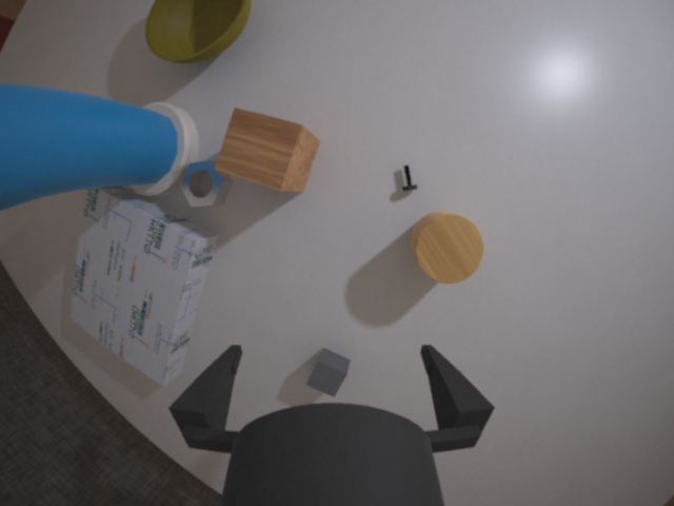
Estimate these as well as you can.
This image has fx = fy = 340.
<question>Estimate how far from the lens pixel (527, 304) is. Use a full sentence.</question>
<answer>From the lens, pixel (527, 304) is about 0.264 m away.</answer>
<question>distance from camera to the cube at (329, 372)? Use a full sentence.</question>
<answer>The distance from the camera to the cube at (329, 372) comes out to 0.269 m.</answer>
<question>Estimate the distance from the camera to the bowl at (194, 27). Use a full sentence.</question>
<answer>From where the picture was taken, the bowl at (194, 27) is about 0.258 m away.</answer>
<question>What's the straight distance from pixel (411, 338) over to the block at (268, 151)? Use a full sentence.</question>
<answer>Pixel (411, 338) and the block at (268, 151) are 0.194 m apart.</answer>
<question>Looking at this photo, what's the depth of the nut at (195, 181)? Use a full sentence.</question>
<answer>In camera coordinates, the nut at (195, 181) has a depth of 0.277 m.</answer>
<question>Let me know the depth of the block at (268, 151). Use a full sentence.</question>
<answer>Looking through the camera, the block at (268, 151) is about 0.209 m away.</answer>
<question>I want to know how far the bolt at (409, 180) is from the nut at (195, 181). Use a full sentence.</question>
<answer>The 3D distance between the bolt at (409, 180) and the nut at (195, 181) comes to 0.185 m.</answer>
<question>From the cube at (329, 372), how far is the cylinder at (447, 247)? Use a full sentence.</question>
<answer>The cube at (329, 372) and the cylinder at (447, 247) are 0.141 m apart.</answer>
